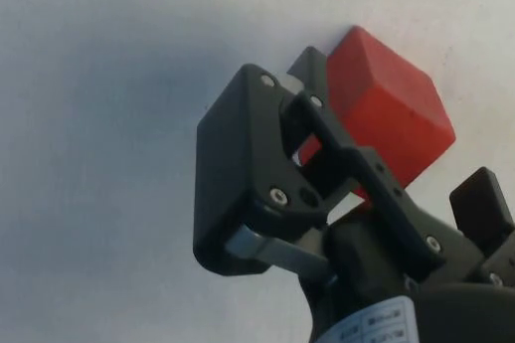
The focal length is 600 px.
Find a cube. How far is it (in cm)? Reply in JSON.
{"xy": [393, 108], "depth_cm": 23.7}
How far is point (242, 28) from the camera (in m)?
0.269
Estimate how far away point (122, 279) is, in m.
0.366
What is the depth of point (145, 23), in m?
0.263
